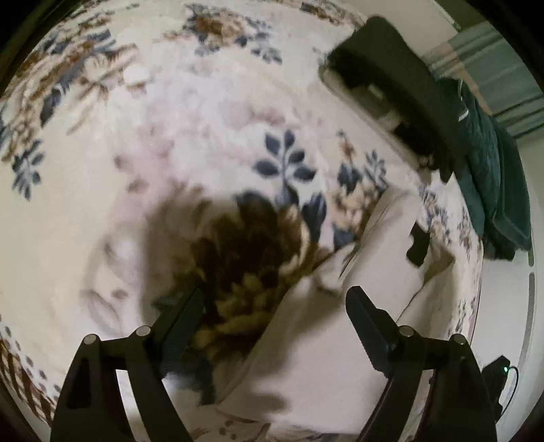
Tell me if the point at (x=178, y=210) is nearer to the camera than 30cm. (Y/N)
Y.

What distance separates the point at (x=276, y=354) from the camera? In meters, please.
In this image, the depth of the point at (x=276, y=354) is roughly 0.146m.

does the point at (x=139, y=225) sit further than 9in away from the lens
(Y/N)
N.

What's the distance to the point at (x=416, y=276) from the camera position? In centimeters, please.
The depth of the point at (x=416, y=276) is 26.5cm.

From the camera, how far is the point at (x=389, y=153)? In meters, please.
The point at (x=389, y=153) appears at a camera distance of 0.286m.

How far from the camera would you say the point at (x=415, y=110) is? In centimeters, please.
The point at (x=415, y=110) sits 21.3cm from the camera.

